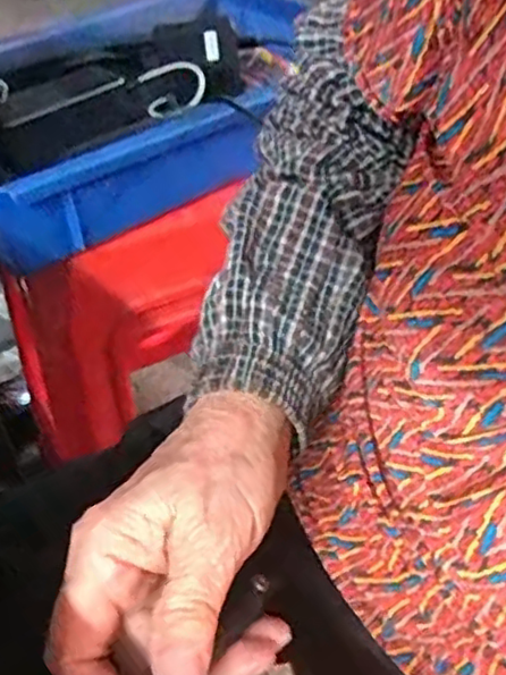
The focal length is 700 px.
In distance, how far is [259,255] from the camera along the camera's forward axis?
1.015 ft

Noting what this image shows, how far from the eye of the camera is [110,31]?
2.557ft

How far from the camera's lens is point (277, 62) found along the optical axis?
81.6 cm

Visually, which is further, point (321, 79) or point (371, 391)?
point (321, 79)

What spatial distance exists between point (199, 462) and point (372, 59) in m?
0.187

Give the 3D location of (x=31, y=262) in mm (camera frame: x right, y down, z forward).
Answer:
(-163, -54, 529)

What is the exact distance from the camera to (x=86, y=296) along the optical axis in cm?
58.4

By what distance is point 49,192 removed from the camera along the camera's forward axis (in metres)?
0.497

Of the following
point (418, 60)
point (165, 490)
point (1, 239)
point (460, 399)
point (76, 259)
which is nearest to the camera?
point (460, 399)

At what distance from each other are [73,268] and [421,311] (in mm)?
394

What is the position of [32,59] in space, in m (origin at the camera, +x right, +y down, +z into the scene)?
(-0.216, -0.269, 0.726)

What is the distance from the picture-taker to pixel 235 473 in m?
0.247

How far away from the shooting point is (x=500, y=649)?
9.33 inches

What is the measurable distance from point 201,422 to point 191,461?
0.73 inches

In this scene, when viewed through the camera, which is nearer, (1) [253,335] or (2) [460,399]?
(2) [460,399]

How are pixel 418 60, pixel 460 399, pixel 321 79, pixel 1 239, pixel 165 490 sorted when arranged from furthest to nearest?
pixel 1 239 > pixel 321 79 > pixel 418 60 > pixel 165 490 > pixel 460 399

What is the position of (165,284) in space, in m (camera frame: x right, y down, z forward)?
(-0.076, -0.045, 0.617)

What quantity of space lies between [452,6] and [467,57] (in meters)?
0.052

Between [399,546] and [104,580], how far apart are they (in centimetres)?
11.4

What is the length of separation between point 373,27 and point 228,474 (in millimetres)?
197

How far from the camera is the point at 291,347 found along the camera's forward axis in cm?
28.9

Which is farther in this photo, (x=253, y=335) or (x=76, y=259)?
(x=76, y=259)

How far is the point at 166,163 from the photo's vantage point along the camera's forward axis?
55.4cm
